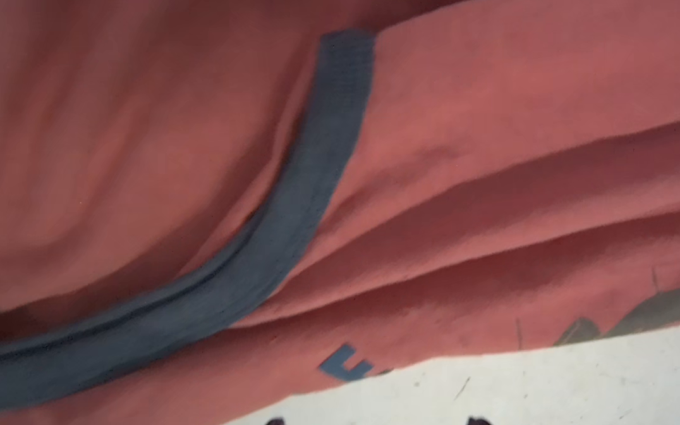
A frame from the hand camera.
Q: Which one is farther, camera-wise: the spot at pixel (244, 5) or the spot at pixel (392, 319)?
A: The spot at pixel (392, 319) is further away.
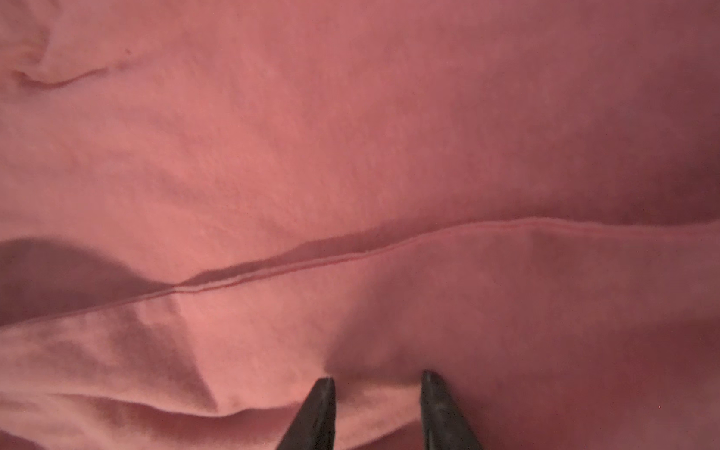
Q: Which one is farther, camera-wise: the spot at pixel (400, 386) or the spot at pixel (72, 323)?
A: The spot at pixel (72, 323) is further away.
